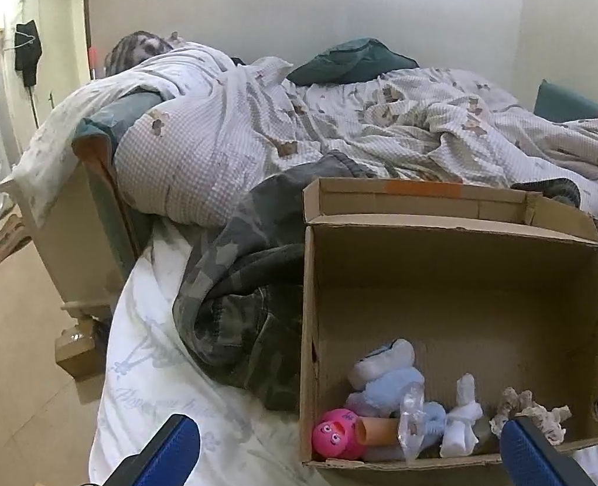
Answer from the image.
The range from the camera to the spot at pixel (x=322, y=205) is 460 mm.
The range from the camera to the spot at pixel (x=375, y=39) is 1348 mm.
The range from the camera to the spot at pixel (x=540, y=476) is 62 mm.
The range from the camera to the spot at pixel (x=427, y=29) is 1457 mm.
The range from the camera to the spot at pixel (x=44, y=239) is 780 mm.
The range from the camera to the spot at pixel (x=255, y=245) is 414 mm.
